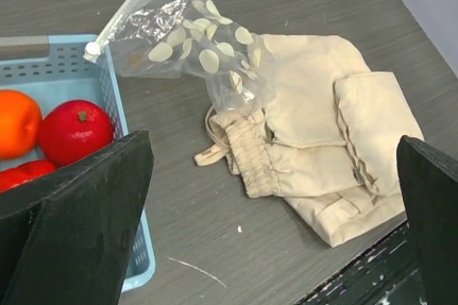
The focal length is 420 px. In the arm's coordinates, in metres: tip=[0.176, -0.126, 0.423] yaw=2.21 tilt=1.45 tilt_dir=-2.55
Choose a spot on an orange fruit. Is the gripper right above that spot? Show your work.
Orange fruit: at (1, 123)
Going straight down, the gripper lands at: (148, 274)
Error right in the picture ≈ -0.173 m
Error up in the picture ≈ 0.136 m
Picture right, in the arm's axes = (cos(yaw), sin(yaw)) = (cos(2.21), sin(2.21)) = (-0.597, 0.803)
Picture up, in the arm's axes = (-sin(yaw), cos(yaw)) = (-0.803, -0.597)
Move = error right × picture right + error up × picture up = -0.173 × (-0.597, 0.803) + 0.136 × (-0.803, -0.597) = (-0.006, -0.220) m
Target = tip + move = (0.176, -0.126) + (-0.006, -0.220) = (0.170, -0.346) m
Length of the move = √((-0.006)² + (-0.220)²) = 0.220 m
Lined up (within 0.02 m)? 0.220 ≥ 0.02, so no
